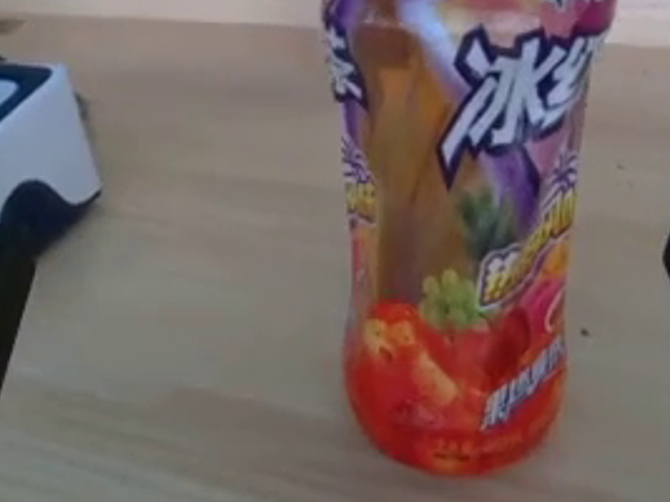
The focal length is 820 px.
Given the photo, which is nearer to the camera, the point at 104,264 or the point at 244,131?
the point at 104,264

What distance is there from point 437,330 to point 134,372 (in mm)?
131

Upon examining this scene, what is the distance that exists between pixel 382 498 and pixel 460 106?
12.2cm

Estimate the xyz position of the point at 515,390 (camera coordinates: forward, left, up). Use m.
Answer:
(0.222, -0.048, -0.037)

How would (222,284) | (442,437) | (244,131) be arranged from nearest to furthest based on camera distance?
(442,437)
(222,284)
(244,131)

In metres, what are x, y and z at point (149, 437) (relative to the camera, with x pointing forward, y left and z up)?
(0.266, 0.061, -0.062)

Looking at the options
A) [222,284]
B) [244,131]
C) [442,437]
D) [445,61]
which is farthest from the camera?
[244,131]

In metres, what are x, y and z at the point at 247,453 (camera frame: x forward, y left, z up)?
(0.258, 0.028, -0.064)

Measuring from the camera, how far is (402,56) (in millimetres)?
172

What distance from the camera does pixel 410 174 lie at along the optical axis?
191 millimetres

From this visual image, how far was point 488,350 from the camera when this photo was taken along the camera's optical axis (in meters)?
0.211

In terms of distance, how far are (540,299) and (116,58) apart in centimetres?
45.6

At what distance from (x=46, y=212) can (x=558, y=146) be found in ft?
0.825

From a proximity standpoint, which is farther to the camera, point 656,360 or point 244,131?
point 244,131

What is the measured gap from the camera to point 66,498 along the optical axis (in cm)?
24.7

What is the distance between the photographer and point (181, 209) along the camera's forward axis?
0.394 metres

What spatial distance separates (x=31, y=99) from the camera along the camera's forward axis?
0.349m

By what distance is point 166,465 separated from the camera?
25.5cm

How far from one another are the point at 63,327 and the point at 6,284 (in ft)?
0.732

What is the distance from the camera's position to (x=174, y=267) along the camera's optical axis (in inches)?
13.84

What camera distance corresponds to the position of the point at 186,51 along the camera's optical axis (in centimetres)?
58.5

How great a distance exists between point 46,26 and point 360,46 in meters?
0.562
